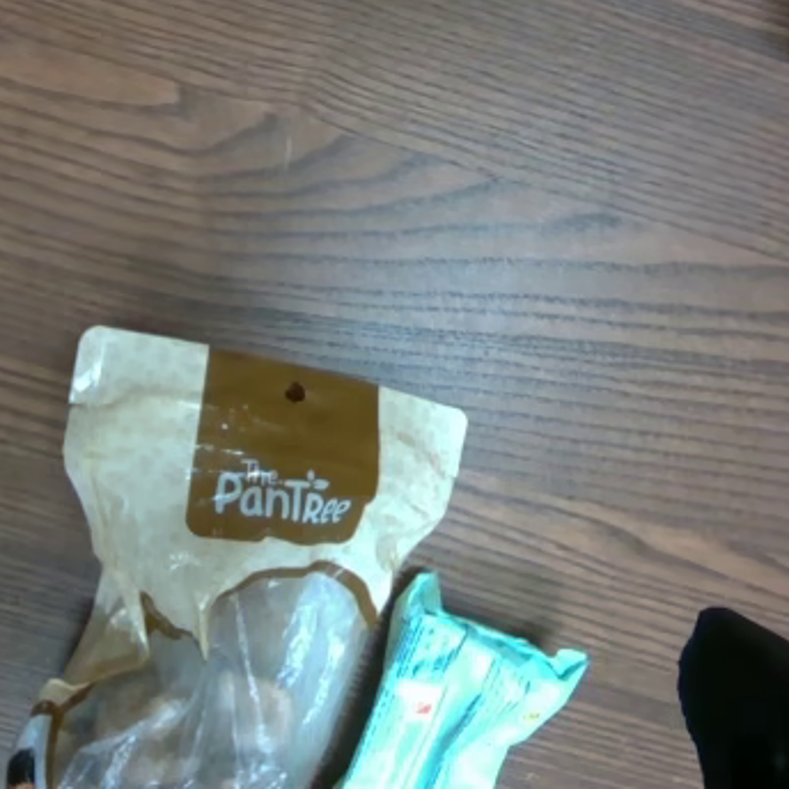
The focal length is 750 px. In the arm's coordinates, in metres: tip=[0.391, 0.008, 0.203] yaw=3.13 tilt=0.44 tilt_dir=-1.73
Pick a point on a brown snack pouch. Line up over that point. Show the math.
Brown snack pouch: pixel (262, 469)
Going straight down, the gripper lands at: (285, 468)
Error right in the image ≈ -0.008 m
Error up in the image ≈ 0.000 m
Image right, in the arm's axes = (cos(yaw), sin(yaw)) = (cos(3.13), sin(3.13)) = (-1.000, 0.012)
Image up, in the arm's axes = (-sin(yaw), cos(yaw)) = (-0.012, -1.000)
Move = error right * image right + error up * image up = -0.008 * (-1.000, 0.012) + 0.000 * (-0.012, -1.000) = (0.008, 0.000) m
Target = tip + move = (0.391, 0.008) + (0.008, 0.000) = (0.399, 0.008) m
Length of the move = sqrt(0.008^2 + 0.000^2) = 0.008 m
Lined up to begin with (within 0.02 m)? 0.008 < 0.02, so yes
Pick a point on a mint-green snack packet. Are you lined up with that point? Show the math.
Mint-green snack packet: pixel (475, 686)
Going straight down, the gripper lands at: (285, 468)
Error right in the image ≈ 0.071 m
Error up in the image ≈ -0.082 m
Image right, in the arm's axes = (cos(yaw), sin(yaw)) = (cos(3.13), sin(3.13)) = (-1.000, 0.012)
Image up, in the arm's axes = (-sin(yaw), cos(yaw)) = (-0.012, -1.000)
Move = error right * image right + error up * image up = 0.071 * (-1.000, 0.012) + (-0.082) * (-0.012, -1.000) = (-0.070, 0.083) m
Target = tip + move = (0.391, 0.008) + (-0.070, 0.083) = (0.321, 0.091) m
Length of the move = sqrt((-0.070)^2 + 0.083^2) = 0.109 m
Lined up (within 0.02 m)? 0.109 >= 0.02, so no
